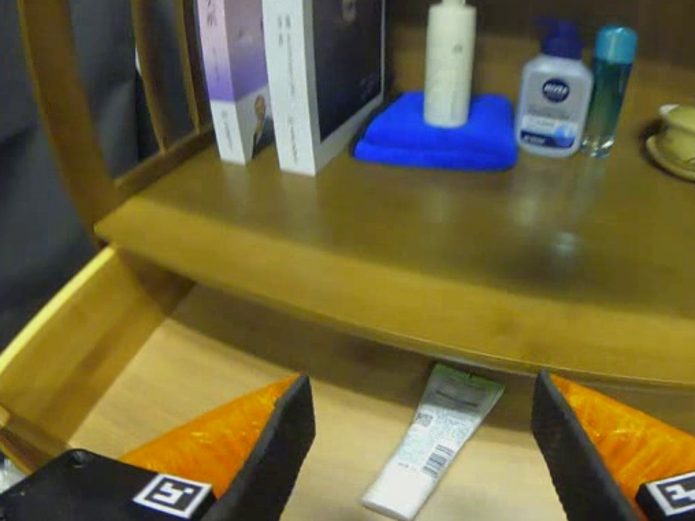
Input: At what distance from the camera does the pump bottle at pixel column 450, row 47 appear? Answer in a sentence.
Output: The distance from the camera to the pump bottle at pixel column 450, row 47 comes out to 333 millimeters.
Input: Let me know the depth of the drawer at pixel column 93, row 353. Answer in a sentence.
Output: Measured from the camera, the drawer at pixel column 93, row 353 is 314 millimeters away.
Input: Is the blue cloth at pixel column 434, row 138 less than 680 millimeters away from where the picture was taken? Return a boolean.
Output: True
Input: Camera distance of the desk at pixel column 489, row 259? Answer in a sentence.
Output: From the lens, the desk at pixel column 489, row 259 is about 264 millimeters away.
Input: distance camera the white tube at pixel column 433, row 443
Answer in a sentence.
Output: The white tube at pixel column 433, row 443 is at a depth of 261 millimeters.
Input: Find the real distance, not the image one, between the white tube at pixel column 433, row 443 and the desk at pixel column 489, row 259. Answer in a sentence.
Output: The real-world distance between the white tube at pixel column 433, row 443 and the desk at pixel column 489, row 259 is approximately 141 millimeters.
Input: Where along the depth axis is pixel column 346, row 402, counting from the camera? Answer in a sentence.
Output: Seen from the camera, pixel column 346, row 402 lies at a depth of 325 millimeters.
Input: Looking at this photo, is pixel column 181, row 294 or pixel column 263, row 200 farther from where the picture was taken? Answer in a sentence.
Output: Between pixel column 181, row 294 and pixel column 263, row 200, the more distant from the lens is pixel column 181, row 294.
